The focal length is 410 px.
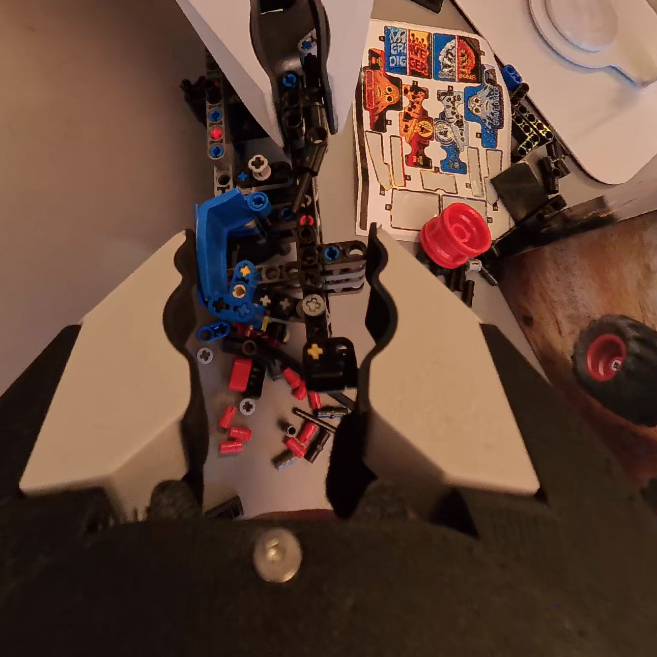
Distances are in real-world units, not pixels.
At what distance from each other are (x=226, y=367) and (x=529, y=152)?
231 millimetres

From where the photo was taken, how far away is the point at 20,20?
16.8 centimetres

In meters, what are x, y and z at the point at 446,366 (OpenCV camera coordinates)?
(0.022, 0.006, 0.086)

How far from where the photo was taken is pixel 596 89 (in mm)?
296

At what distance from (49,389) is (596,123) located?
0.36 m

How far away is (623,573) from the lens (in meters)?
0.06

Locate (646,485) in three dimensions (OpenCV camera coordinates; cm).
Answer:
(15.7, 7.5, 24.1)

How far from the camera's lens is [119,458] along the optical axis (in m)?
0.06

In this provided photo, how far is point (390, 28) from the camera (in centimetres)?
24.2

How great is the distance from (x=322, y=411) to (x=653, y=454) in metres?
0.16

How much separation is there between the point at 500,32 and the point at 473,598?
13.25 inches

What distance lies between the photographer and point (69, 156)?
17.4 cm

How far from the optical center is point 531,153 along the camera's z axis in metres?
0.27

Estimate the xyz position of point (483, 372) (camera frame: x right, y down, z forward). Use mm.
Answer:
(29, 7, 85)

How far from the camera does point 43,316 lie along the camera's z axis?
0.549ft

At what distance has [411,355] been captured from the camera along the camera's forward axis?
0.09 m

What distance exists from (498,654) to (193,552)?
0.112 ft
